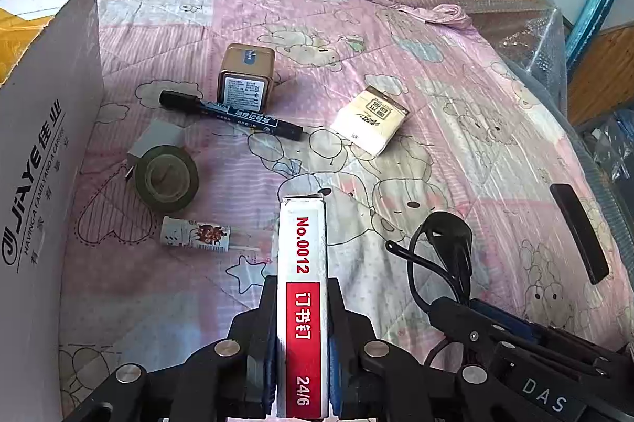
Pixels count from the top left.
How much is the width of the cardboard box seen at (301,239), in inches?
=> 0.6 inches
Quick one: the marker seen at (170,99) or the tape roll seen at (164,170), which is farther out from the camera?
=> the marker
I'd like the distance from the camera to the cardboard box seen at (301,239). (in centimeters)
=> 9.9 centimeters
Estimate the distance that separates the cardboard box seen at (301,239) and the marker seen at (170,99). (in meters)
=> 0.228 meters
